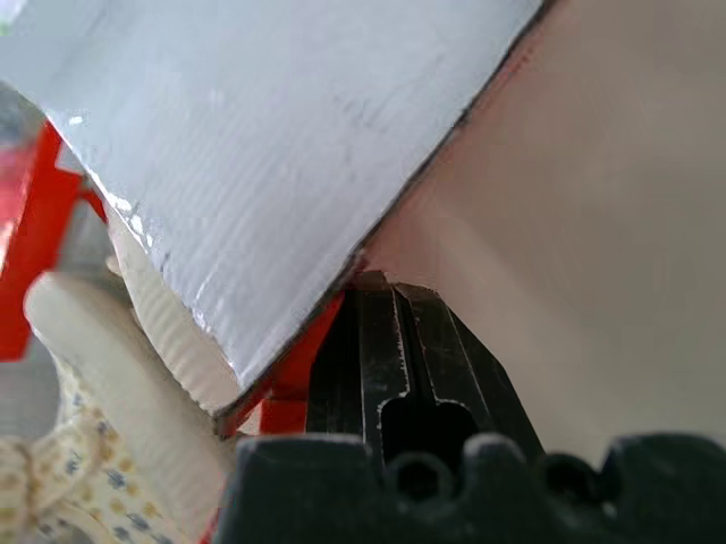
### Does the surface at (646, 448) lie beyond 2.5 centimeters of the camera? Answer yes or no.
Yes.

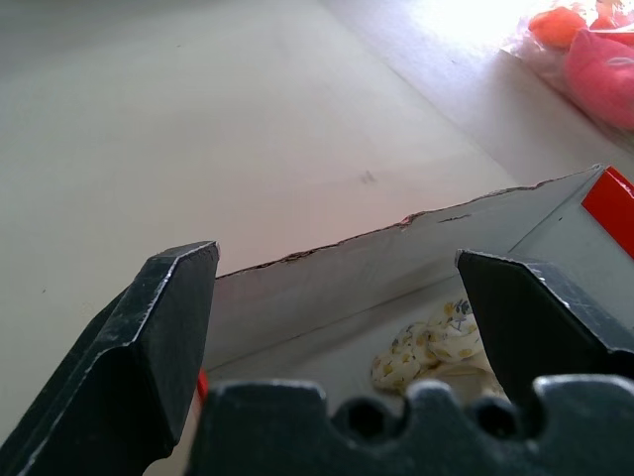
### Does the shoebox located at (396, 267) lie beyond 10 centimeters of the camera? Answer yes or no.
Yes.

